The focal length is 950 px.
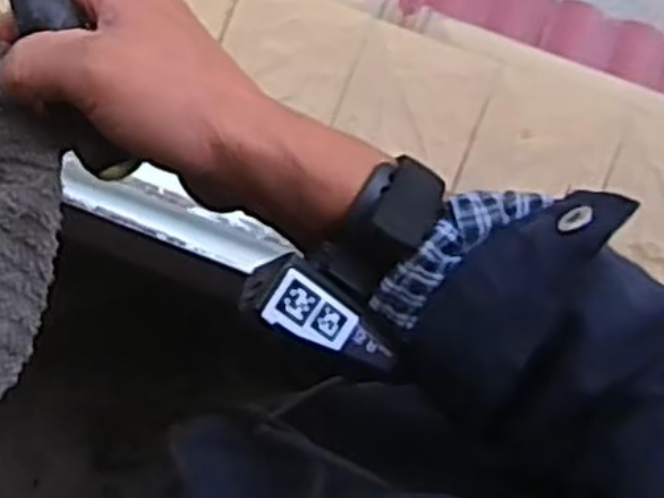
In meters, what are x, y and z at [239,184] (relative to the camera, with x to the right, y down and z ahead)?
(-0.039, -0.026, 0.395)

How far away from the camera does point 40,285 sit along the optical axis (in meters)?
0.42

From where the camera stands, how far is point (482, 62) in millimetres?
720

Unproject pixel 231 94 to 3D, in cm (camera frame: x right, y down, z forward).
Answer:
(-4.1, -6.1, 38.4)

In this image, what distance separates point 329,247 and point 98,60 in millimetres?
121

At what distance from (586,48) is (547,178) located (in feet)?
2.77

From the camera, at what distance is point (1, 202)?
1.347ft

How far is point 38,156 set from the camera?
41.1 cm

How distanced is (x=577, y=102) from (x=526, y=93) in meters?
0.04

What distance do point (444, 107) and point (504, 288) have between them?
0.35 meters

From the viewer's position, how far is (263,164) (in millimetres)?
388

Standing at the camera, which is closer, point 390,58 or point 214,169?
point 214,169

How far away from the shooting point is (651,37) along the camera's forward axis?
1.45 metres

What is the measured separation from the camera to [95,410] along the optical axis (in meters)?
1.43

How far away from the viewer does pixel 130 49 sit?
371mm

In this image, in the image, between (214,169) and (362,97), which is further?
(362,97)

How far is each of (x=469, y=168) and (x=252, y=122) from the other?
0.34 meters

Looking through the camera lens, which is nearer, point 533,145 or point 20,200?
point 20,200

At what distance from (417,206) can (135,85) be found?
0.12 meters

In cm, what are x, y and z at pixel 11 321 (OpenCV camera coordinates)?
(-14.6, 3.3, 42.0)

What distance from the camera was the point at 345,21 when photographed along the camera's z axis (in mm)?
726
